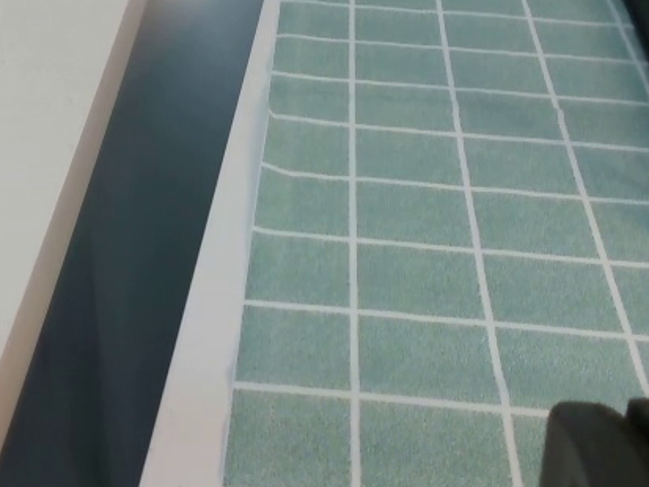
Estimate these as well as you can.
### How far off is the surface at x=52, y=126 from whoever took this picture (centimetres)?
44.3 cm.

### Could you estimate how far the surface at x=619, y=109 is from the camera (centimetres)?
51.5 cm.

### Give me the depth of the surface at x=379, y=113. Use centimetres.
49.1 cm.

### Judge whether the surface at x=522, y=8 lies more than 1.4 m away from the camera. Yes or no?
No.

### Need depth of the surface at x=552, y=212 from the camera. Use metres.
0.445 m.

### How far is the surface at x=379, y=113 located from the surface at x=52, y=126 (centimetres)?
16.4 cm.

